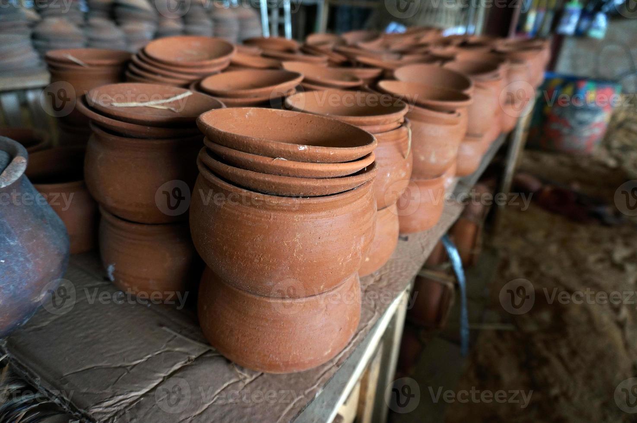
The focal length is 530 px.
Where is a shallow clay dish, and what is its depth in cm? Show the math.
Position in the image: (286, 135)
Edges: (197, 122), (375, 146)
Size in the image = √((375 − 197)² + (146 − 122)²) = 180 px
True size ≈ 21.0 cm
Depth = focal length × true size / size in the image = 530 × 21.0 / 180 = 61.8 cm
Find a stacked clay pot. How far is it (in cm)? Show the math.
Position in the image: (281, 234)
Edges: (277, 371), (283, 112)
Size in the image = √((283 − 277)² + (371 − 112)²) = 259 px
True size ≈ 28.1 cm
Depth = focal length × true size / size in the image = 530 × 28.1 / 259 = 57.5 cm
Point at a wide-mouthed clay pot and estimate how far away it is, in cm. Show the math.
Position in the image: (280, 236)
Edges: (191, 227), (369, 244)
Size in the image = √((369 − 191)² + (244 − 227)²) = 179 px
True size ≈ 18.9 cm
Depth = focal length × true size / size in the image = 530 × 18.9 / 179 = 56.0 cm
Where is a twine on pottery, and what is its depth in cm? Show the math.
Position in the image: (155, 102)
Edges: (111, 105), (191, 94)
Size in the image = √((191 − 111)² + (105 − 94)²) = 81 px
True size ≈ 10.9 cm
Depth = focal length × true size / size in the image = 530 × 10.9 / 81 = 71.3 cm
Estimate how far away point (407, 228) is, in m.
0.985
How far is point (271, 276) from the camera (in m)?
0.562
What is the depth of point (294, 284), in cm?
57.2
